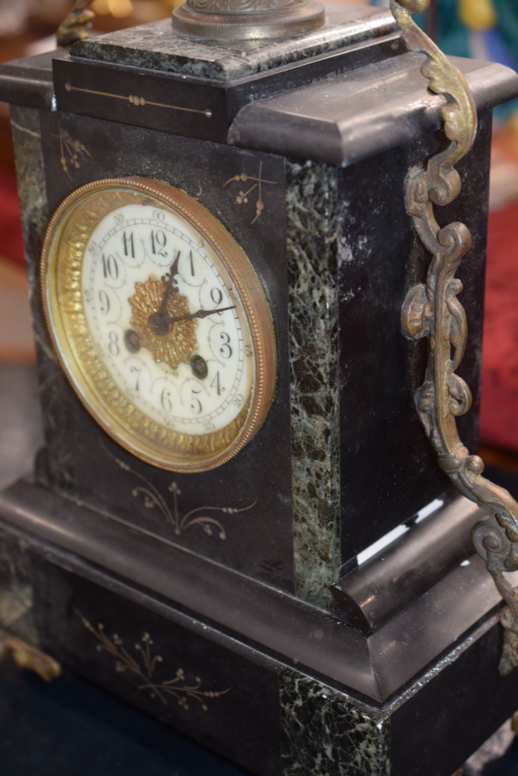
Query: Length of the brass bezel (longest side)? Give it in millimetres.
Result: 139 mm.
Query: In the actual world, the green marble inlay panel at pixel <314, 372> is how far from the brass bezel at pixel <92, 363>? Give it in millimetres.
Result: About 137 mm, straight-line.
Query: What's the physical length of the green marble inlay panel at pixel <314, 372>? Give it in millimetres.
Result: Estimated 182 mm.
